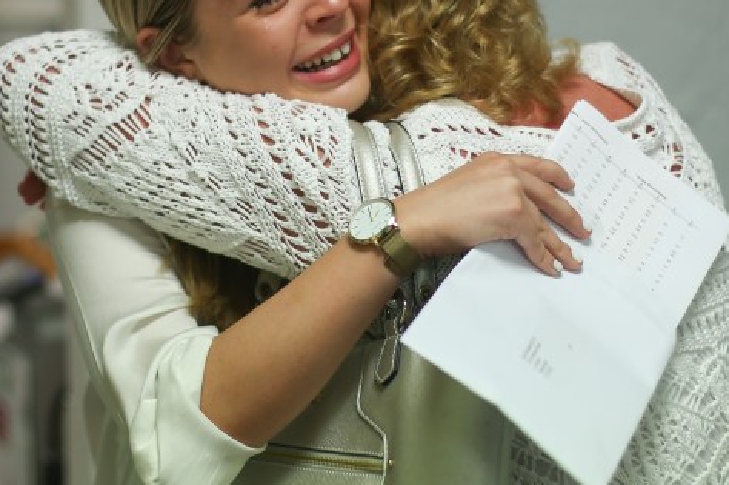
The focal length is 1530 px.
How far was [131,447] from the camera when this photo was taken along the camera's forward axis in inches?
47.6

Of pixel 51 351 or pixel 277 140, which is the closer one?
pixel 277 140

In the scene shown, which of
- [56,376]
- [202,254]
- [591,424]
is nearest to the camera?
[591,424]

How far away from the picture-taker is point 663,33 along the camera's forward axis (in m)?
1.91

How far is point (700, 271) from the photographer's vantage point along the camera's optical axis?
1243 millimetres

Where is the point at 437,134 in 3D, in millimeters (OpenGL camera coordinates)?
(59, 88, -1241)

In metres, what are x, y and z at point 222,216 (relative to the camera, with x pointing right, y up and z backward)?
(-0.11, 0.02, -1.22)

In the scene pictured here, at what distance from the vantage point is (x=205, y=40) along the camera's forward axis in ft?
4.31

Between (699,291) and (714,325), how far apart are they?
0.03 metres

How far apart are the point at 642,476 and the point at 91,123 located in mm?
541

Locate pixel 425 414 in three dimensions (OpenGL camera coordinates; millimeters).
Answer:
(47, -132, -1177)

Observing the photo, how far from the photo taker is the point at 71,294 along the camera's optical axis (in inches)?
54.4

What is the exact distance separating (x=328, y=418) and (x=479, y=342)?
0.18 meters

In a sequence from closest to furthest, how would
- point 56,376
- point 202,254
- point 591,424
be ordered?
1. point 591,424
2. point 202,254
3. point 56,376

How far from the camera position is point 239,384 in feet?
3.82

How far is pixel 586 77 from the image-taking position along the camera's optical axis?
1.39 metres

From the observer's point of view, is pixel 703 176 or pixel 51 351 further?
pixel 51 351

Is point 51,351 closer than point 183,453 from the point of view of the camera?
No

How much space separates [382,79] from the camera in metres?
1.36

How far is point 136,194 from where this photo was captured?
4.11ft

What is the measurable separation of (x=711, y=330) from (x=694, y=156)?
16 centimetres

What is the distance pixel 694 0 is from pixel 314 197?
0.90 m

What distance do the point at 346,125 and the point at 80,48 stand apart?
291 mm
